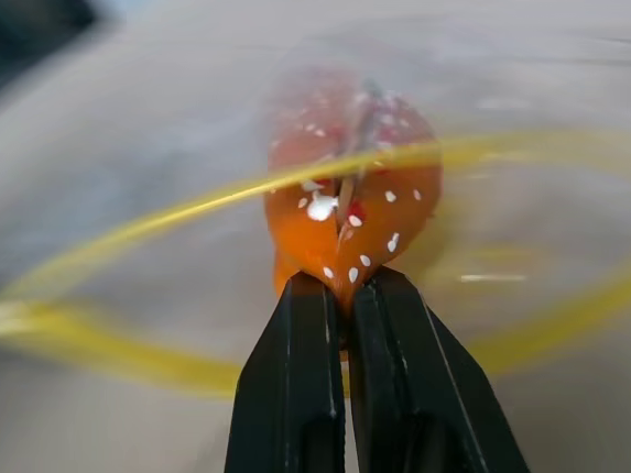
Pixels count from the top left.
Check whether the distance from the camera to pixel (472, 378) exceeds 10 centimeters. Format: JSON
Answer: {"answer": false}
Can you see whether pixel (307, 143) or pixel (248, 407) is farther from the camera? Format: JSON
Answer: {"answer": "pixel (307, 143)"}
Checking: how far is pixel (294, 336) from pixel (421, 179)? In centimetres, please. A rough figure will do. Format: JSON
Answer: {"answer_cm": 5}
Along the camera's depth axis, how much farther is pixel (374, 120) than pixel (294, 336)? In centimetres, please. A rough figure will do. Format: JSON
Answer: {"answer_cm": 4}
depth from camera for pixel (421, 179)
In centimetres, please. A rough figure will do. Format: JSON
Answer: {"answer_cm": 10}
